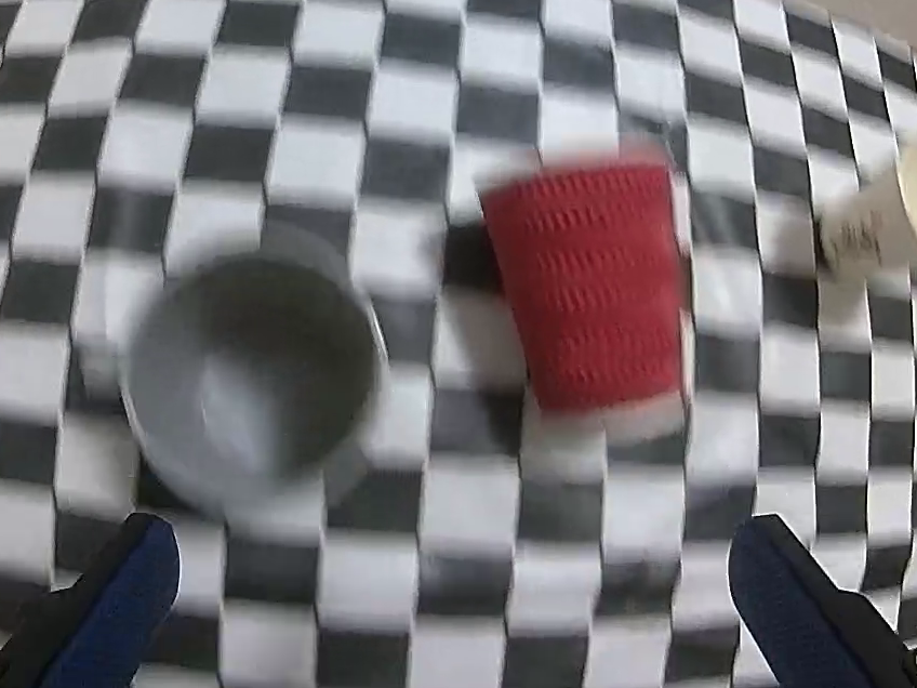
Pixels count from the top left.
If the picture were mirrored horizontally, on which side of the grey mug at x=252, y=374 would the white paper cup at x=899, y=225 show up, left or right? Left
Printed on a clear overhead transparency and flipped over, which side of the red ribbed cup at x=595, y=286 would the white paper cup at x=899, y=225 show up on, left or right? Left
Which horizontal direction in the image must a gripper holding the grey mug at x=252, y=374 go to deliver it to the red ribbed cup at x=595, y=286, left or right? Right
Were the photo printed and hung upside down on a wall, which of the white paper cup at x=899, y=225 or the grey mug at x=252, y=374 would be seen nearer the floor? The white paper cup
